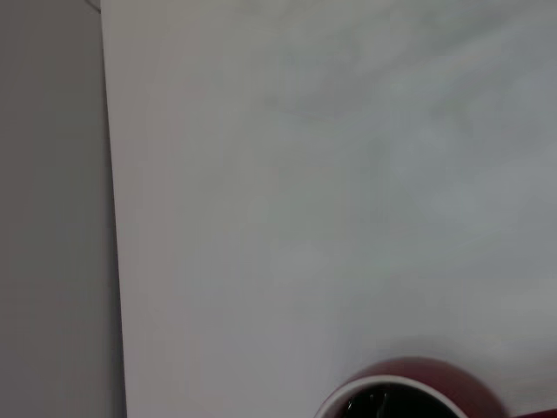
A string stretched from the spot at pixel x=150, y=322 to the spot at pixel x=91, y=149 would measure 171mm.
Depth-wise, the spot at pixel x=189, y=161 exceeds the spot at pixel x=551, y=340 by 141mm.
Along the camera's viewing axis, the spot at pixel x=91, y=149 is 477mm out.
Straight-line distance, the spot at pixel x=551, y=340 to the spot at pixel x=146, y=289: 280mm.
